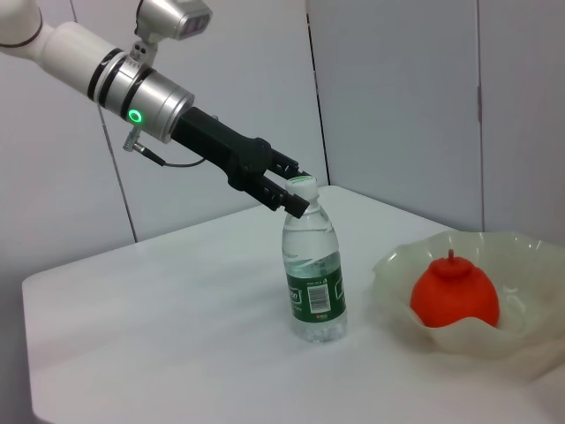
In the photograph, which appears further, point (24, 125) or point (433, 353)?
point (24, 125)

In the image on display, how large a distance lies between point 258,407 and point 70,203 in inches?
21.94

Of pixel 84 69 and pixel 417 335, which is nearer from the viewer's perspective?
pixel 84 69

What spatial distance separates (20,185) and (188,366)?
18.60 inches

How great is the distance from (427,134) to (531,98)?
0.619 ft

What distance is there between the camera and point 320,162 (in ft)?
3.557

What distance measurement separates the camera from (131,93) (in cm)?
49.5

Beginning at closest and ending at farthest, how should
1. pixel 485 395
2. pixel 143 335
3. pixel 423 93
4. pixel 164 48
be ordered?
pixel 485 395, pixel 143 335, pixel 423 93, pixel 164 48

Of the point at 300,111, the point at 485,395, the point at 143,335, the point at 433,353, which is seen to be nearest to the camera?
the point at 485,395

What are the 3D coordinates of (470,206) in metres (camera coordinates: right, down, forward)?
(0.263, -0.010, 0.774)

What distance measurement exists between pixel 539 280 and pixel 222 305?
0.374m

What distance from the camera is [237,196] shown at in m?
1.025

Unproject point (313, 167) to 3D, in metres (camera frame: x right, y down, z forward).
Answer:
(0.051, -0.093, 1.080)

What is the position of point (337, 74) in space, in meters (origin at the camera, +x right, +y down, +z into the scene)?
(0.088, -0.249, 0.962)

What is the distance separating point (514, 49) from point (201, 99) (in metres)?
0.521

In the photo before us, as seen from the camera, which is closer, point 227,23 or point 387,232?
point 387,232

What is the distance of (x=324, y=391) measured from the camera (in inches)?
19.82

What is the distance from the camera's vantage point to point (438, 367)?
1.687 ft

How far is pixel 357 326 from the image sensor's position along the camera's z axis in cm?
59.7

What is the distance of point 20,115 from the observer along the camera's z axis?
834mm

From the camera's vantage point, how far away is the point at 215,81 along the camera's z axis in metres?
0.946

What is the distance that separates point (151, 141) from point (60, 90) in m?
0.161

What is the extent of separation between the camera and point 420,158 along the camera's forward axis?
83.6cm
